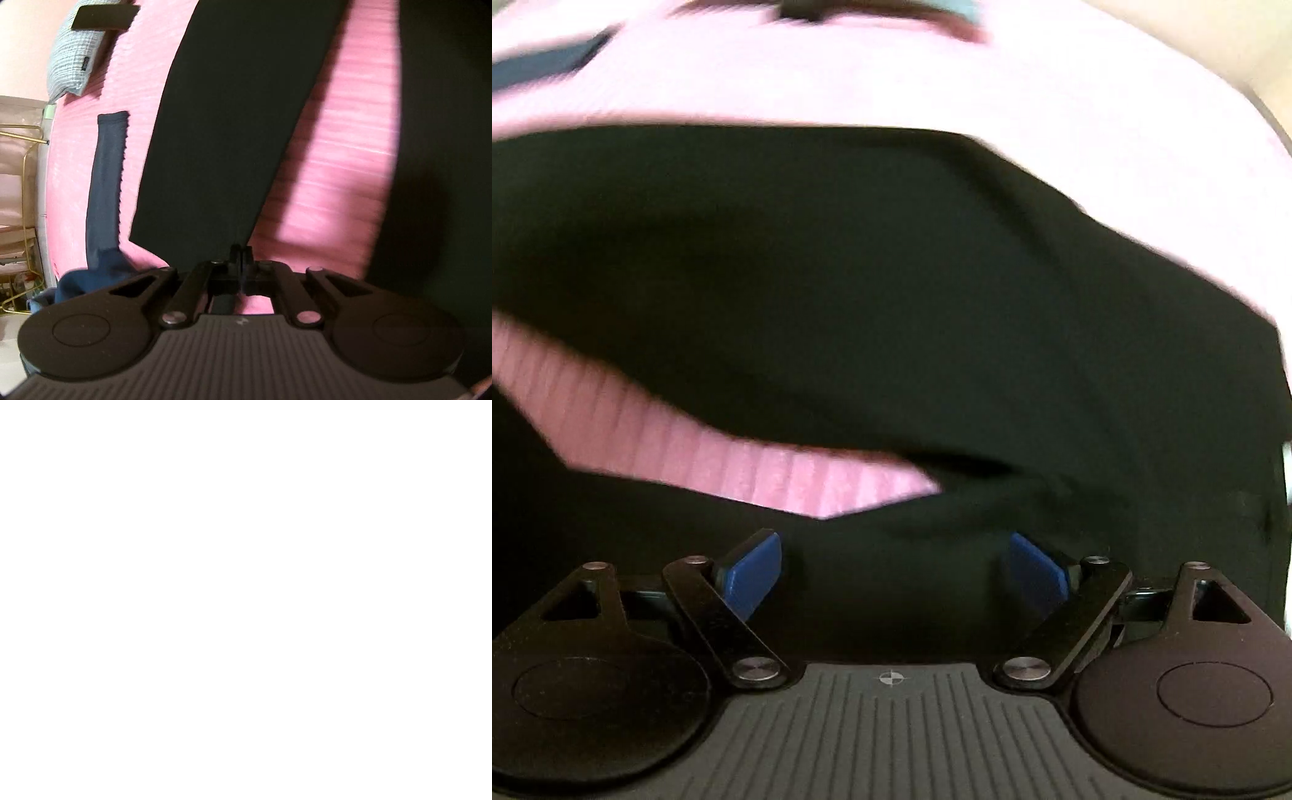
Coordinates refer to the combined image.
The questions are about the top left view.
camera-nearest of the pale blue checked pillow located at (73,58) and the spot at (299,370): The spot at (299,370)
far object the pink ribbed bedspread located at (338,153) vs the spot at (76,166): The spot at (76,166)
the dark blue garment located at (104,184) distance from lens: 308 mm
